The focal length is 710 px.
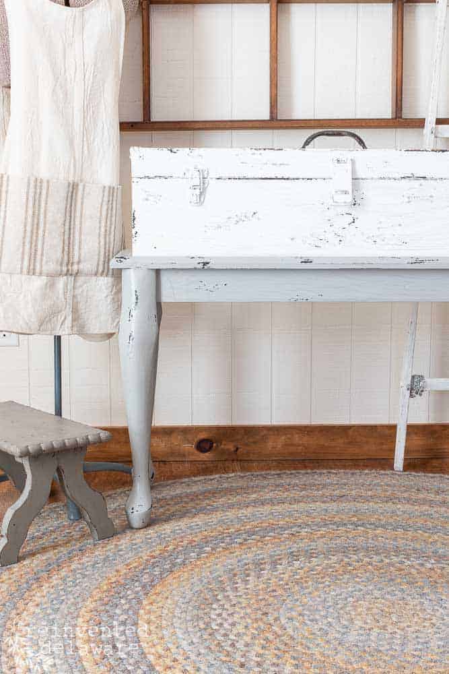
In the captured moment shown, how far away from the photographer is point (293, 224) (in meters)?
1.36

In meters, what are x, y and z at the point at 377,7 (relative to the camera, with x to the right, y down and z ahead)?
(0.39, -0.85, 1.82)

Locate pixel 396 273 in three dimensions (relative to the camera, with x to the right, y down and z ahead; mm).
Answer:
(322, -118, 1329)

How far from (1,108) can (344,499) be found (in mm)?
1146

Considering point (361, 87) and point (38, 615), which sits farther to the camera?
point (361, 87)

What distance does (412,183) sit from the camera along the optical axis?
135cm

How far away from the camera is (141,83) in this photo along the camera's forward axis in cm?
183

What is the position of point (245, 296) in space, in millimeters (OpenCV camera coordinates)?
(39, -77, 1337)

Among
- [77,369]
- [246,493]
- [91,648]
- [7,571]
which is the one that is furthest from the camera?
[77,369]

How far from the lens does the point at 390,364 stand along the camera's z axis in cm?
194

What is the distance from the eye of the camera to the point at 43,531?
4.59 feet

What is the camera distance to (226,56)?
1830mm

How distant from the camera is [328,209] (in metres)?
1.35

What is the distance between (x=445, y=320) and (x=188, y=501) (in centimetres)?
87

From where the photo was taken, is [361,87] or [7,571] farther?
[361,87]

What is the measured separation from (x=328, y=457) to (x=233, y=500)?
45 centimetres

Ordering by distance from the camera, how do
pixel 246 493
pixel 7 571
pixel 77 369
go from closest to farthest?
pixel 7 571 < pixel 246 493 < pixel 77 369

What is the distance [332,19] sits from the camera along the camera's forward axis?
1.83m

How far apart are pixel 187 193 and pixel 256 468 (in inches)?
32.8

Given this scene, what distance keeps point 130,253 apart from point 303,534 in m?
0.65

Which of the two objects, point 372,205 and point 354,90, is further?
point 354,90

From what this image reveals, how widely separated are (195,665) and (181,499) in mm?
656

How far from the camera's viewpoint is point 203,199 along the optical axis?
1.34m
